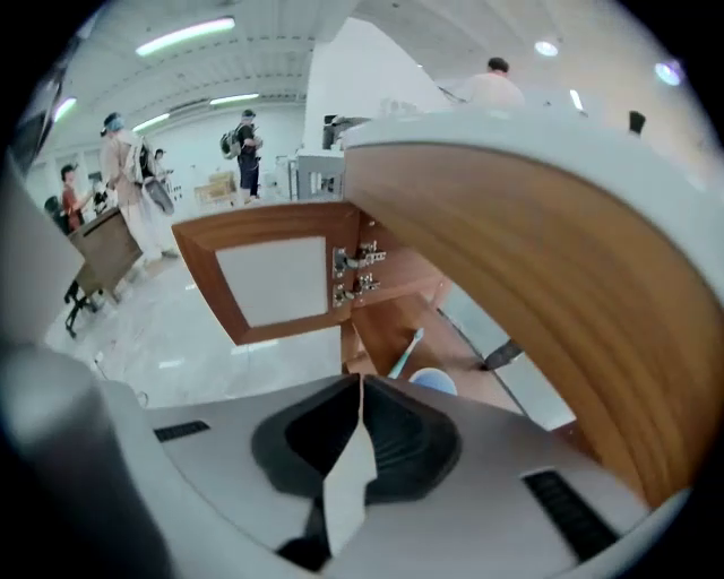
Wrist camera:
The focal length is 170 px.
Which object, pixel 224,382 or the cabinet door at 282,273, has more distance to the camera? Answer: pixel 224,382
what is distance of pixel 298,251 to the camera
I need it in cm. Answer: 24.9
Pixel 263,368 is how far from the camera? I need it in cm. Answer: 63.8
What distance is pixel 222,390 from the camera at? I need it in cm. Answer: 52.5
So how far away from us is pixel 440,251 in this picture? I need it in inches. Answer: 3.7
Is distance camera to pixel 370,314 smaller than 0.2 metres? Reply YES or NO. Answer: NO
